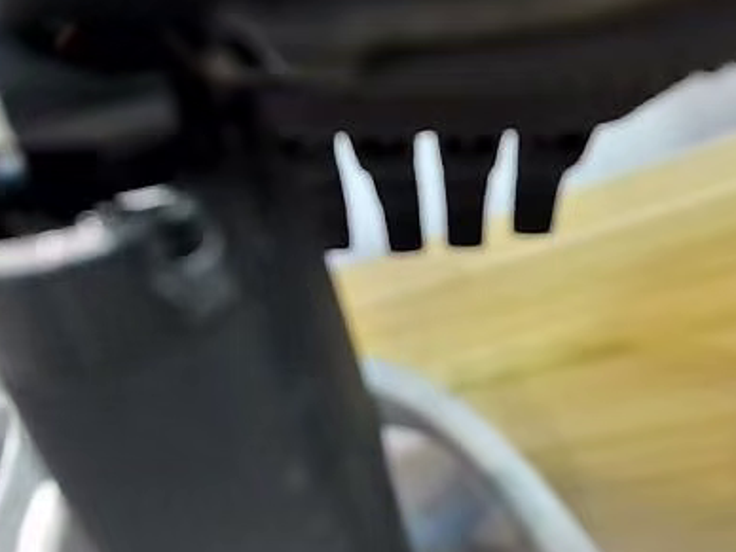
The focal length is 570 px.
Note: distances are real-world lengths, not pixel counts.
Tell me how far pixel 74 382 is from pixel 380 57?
0.131 ft

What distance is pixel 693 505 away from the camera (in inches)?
4.50

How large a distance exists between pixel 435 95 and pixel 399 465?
0.083 m

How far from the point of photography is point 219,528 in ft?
0.219

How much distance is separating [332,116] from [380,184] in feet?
0.141

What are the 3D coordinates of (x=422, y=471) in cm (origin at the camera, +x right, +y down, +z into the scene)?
(1.1, 3.9, 11.6)

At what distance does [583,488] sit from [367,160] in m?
0.102

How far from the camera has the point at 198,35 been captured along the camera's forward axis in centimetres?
5.2

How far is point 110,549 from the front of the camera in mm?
69

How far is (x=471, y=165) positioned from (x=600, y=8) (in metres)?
0.057

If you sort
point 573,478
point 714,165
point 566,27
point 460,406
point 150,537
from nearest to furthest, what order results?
point 566,27, point 150,537, point 460,406, point 573,478, point 714,165

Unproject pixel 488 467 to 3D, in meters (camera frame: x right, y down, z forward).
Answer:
(0.022, 0.034, 0.103)

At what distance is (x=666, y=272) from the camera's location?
203 mm

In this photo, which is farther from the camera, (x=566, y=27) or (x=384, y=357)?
(x=384, y=357)

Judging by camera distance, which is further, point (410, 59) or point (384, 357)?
point (384, 357)

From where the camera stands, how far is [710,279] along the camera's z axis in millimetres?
193

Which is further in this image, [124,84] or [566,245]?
[566,245]

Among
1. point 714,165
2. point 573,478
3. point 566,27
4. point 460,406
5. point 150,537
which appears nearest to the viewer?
point 566,27

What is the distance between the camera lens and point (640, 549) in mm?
113

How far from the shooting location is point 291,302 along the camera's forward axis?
2.47 inches

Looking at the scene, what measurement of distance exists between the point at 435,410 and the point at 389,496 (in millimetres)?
26

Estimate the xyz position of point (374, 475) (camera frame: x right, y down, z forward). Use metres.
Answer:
(0.001, 0.027, 0.080)

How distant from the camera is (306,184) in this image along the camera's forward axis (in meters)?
0.066
